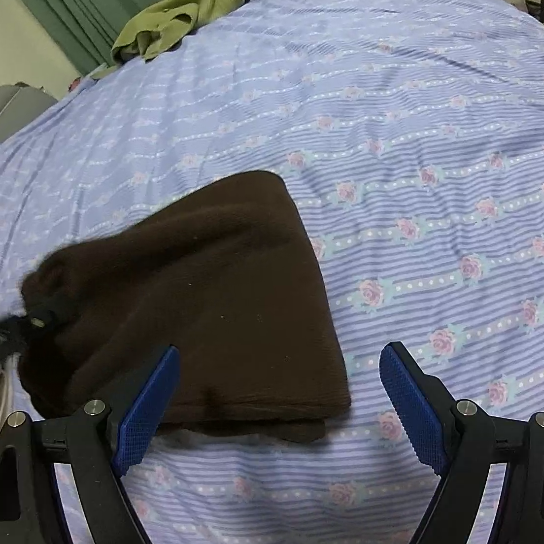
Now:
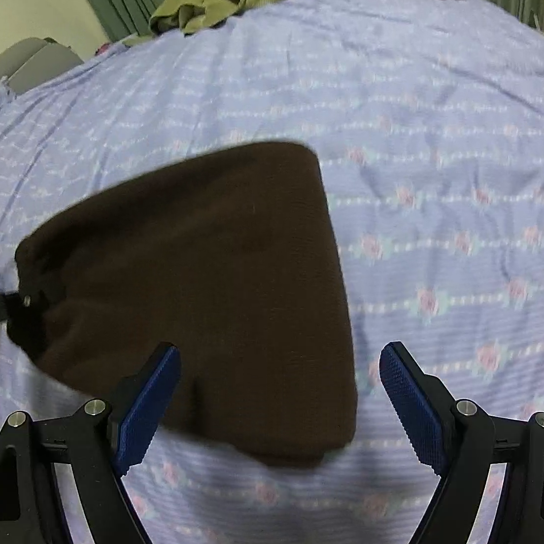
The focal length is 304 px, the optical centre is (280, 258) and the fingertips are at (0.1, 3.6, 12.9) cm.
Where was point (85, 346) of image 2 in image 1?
[94, 371]
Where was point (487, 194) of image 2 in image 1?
[433, 172]
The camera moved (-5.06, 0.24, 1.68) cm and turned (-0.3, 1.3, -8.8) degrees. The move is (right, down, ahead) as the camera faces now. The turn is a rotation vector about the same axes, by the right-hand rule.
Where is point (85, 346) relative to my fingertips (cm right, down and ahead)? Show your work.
Same point in image 1: (94, 371)
Lens distortion: too large to triangulate
Estimated depth: about 19.1 cm
Right of the camera: about -14.9 cm
Down from the camera: about 6.7 cm
From the fingertips = (right, down, depth) - fingertips = (-14.9, 6.7, 19.1) - (0.1, 3.6, 12.9) = (-15.0, 3.1, 6.2) cm
Would closing now pinch that exact spot? no
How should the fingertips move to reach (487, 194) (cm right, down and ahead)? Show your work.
Same point in image 1: (433, 172)
Lens distortion: too large to triangulate
Estimated depth: about 24.0 cm
Right of the camera: about 20.1 cm
Down from the camera: about -6.3 cm
From the fingertips = (right, down, depth) - fingertips = (20.1, -6.3, 24.0) - (0.1, 3.6, 12.9) = (20.0, -9.9, 11.1) cm
Would closing now pinch that exact spot? no
